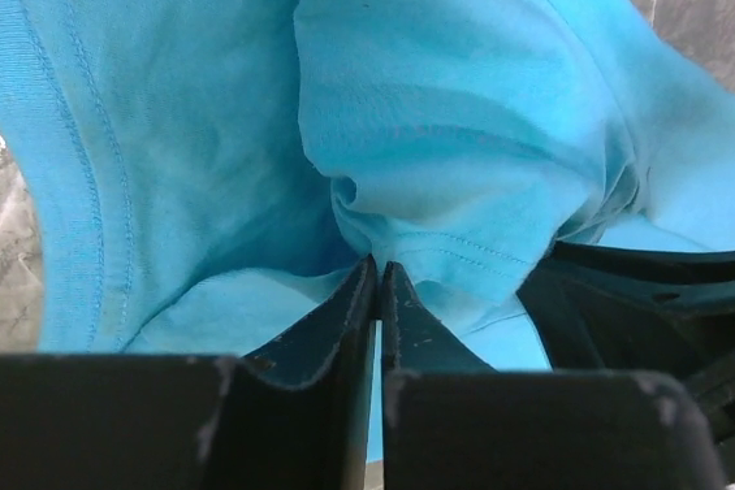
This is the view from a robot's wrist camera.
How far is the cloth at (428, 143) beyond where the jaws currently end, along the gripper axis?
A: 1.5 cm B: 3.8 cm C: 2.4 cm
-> B
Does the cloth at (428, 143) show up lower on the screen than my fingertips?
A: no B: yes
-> A
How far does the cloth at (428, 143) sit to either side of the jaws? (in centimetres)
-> Right 1.4 cm
